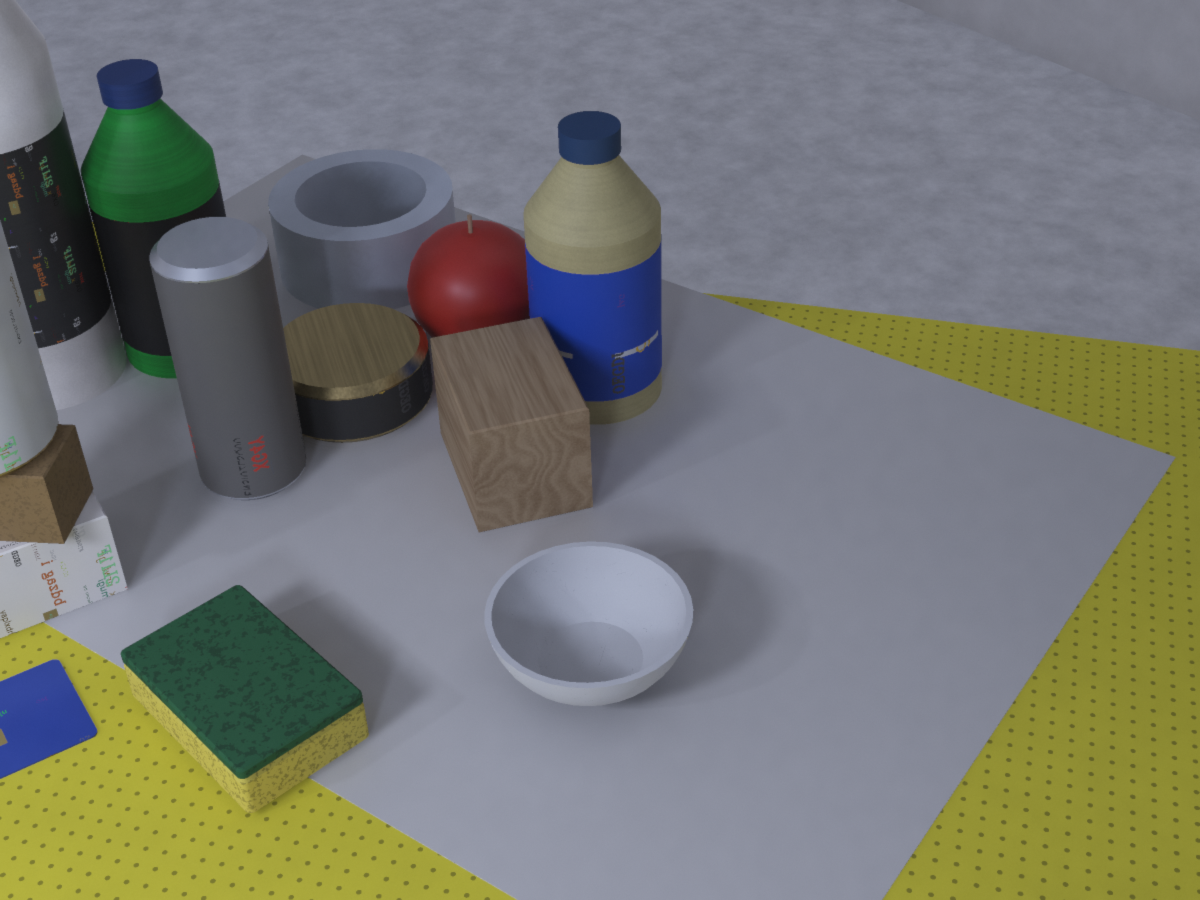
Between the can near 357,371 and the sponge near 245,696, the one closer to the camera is the sponge.
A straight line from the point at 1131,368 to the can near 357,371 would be 40.9 centimeters long.
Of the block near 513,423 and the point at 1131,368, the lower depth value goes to the block near 513,423.
